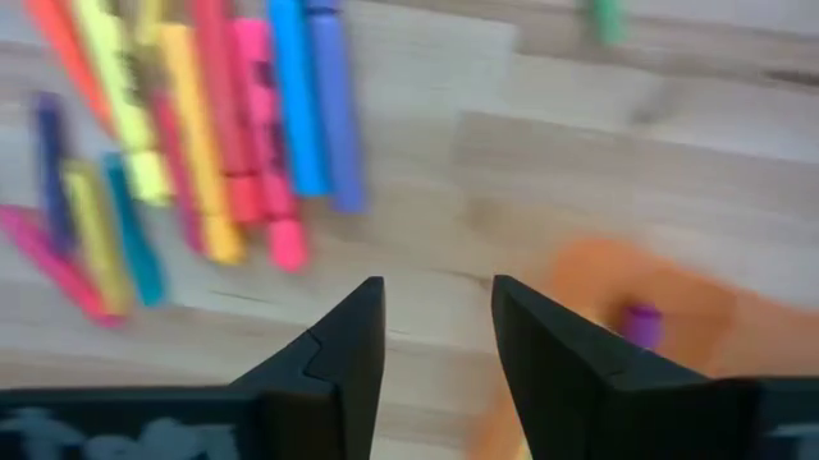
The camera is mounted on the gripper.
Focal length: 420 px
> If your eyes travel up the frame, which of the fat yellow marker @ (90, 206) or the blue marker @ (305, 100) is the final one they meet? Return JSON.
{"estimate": "the blue marker"}
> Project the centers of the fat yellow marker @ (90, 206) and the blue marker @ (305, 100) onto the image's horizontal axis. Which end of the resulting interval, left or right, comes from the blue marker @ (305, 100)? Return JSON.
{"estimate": "right"}
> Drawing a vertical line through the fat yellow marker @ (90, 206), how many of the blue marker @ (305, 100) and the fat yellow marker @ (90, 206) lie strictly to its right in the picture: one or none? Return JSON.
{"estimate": "one"}
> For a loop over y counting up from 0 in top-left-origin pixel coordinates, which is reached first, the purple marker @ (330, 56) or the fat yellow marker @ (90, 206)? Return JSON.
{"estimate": "the purple marker"}
